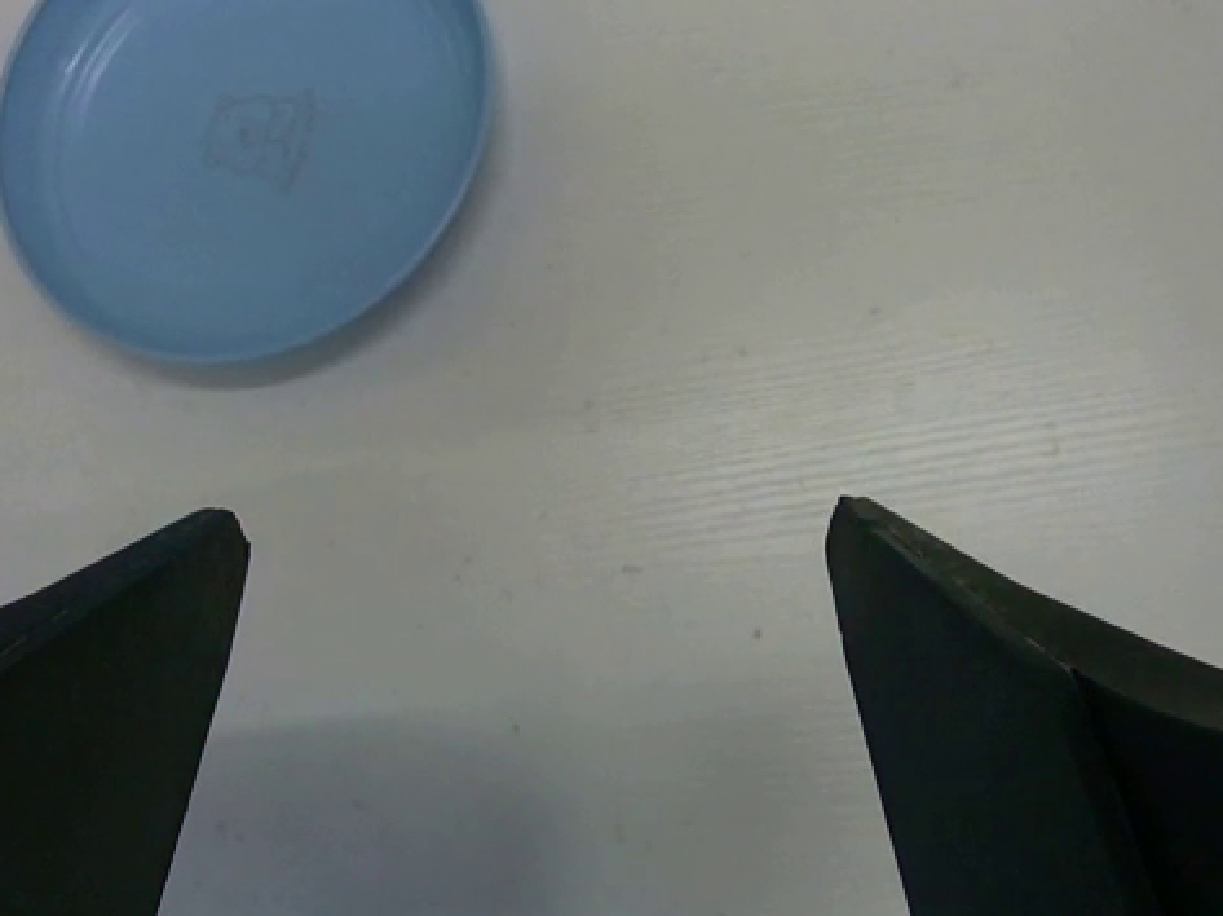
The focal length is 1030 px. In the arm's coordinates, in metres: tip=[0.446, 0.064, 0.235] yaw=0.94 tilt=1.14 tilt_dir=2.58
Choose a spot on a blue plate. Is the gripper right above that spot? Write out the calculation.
Blue plate: pixel (244, 122)
Going straight down, the gripper lands at: (651, 606)
Error right in the image ≈ -0.151 m
Error up in the image ≈ 0.187 m
Image right, in the arm's axes = (cos(yaw), sin(yaw)) = (cos(0.94), sin(0.94)) = (0.590, 0.808)
Image up, in the arm's axes = (-sin(yaw), cos(yaw)) = (-0.808, 0.590)
Move = error right × image right + error up × image up = -0.151 × (0.590, 0.808) + 0.187 × (-0.808, 0.590) = (-0.240, -0.012) m
New position = tip + move = (0.446, 0.064) + (-0.240, -0.012) = (0.206, 0.052) m
Distance to move = √((-0.240)² + (-0.012)²) = 0.240 m
Lined up (within 0.02 m)? 0.240 ≥ 0.02, so no
